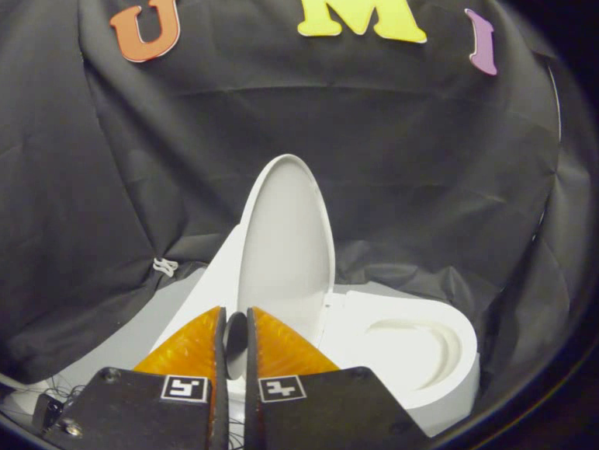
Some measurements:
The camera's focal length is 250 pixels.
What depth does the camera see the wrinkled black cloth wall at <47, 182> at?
543 millimeters
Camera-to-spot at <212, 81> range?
672 millimeters
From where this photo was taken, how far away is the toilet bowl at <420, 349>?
492 millimeters
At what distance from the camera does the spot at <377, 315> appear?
540 millimeters
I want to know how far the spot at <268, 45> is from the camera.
575 millimeters
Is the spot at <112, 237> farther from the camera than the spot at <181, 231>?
nope
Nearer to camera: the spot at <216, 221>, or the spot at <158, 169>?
the spot at <158, 169>
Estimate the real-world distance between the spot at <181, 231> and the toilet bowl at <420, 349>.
1129 millimeters
